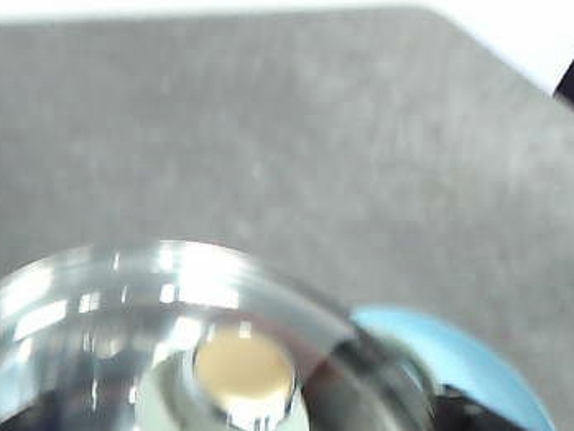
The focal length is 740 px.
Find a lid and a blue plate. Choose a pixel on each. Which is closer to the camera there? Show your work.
Lid: at (250, 362), depth ≈ 27.9 cm
Blue plate: at (459, 359), depth ≈ 60.1 cm
Compare the depths: 27.9 < 60.1
Answer: lid
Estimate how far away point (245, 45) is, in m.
0.909
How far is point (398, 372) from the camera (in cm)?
37.8
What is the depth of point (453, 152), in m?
0.859
